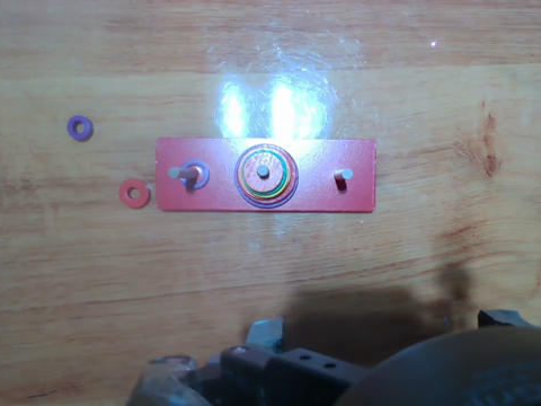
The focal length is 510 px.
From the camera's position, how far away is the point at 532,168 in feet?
1.362

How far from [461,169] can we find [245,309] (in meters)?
0.214

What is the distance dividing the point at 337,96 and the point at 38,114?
24.8 centimetres

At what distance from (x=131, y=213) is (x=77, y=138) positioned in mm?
75

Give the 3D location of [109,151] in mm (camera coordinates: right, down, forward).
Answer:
(-133, -43, 430)

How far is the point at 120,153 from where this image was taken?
1.411 ft

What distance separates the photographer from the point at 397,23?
41.8 cm

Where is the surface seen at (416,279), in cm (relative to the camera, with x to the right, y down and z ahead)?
(12.2, 6.3, 42.1)

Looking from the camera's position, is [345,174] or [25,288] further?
[25,288]

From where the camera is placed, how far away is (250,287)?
427mm

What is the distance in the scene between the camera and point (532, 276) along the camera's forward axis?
41.7cm

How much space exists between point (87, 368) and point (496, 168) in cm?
37.9

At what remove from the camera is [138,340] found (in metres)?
0.432

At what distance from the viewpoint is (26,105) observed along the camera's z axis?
433mm

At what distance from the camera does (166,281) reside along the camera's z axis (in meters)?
0.430

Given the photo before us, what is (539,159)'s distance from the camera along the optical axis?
415 mm

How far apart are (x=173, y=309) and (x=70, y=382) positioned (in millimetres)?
106

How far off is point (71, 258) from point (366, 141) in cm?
26.4

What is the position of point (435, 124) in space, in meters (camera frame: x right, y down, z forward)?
(0.136, -0.065, 0.418)
